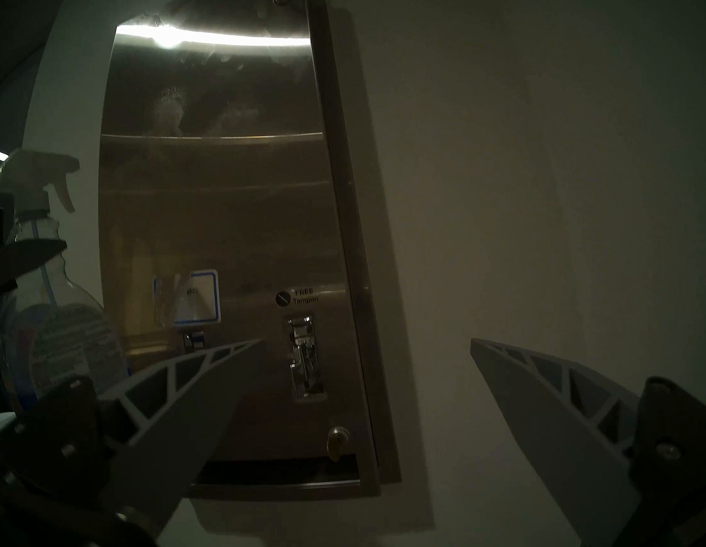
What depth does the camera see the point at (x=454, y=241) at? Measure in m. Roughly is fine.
0.36

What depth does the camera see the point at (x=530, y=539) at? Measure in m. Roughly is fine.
0.34

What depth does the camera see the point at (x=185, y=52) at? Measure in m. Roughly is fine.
0.35

